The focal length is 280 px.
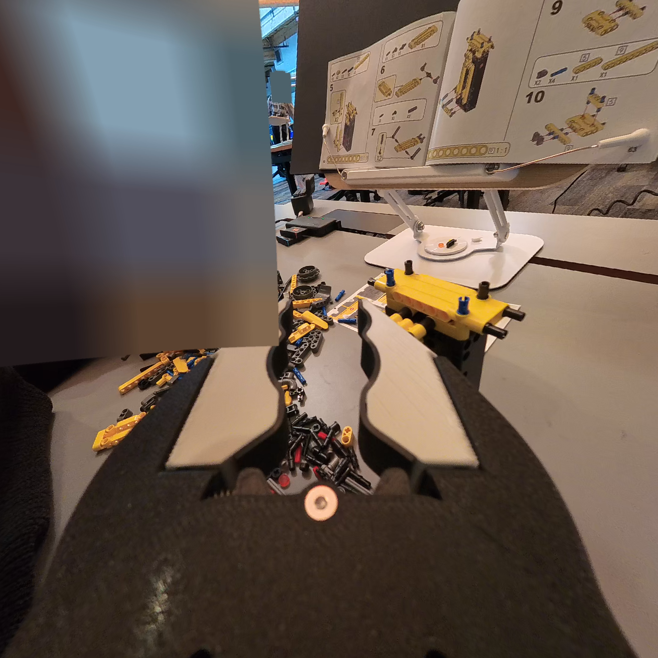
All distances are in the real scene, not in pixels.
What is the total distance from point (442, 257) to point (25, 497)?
0.525m

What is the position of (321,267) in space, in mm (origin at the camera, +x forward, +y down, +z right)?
(497, -111, -14)

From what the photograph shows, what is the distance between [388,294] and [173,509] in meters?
0.147

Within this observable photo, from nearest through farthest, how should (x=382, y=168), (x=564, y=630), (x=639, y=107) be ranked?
(x=564, y=630), (x=639, y=107), (x=382, y=168)

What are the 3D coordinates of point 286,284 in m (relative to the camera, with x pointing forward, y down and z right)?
(0.464, -0.074, -0.071)

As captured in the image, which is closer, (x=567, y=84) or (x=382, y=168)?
(x=567, y=84)

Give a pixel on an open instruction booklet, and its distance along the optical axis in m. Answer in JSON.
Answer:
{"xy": [498, 82], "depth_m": 0.230}

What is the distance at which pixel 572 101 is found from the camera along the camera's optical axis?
208 millimetres

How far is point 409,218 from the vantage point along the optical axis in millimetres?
464

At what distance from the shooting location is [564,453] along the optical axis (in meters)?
0.185

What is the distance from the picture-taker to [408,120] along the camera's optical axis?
30.4 centimetres

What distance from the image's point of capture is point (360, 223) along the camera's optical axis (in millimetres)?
633

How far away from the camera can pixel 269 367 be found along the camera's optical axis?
9.1 cm

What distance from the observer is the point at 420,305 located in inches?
6.05

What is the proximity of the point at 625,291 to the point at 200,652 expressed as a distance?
423mm

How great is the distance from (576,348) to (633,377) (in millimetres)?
41

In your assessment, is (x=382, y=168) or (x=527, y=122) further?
(x=382, y=168)

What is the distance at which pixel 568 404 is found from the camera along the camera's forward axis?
0.689 feet
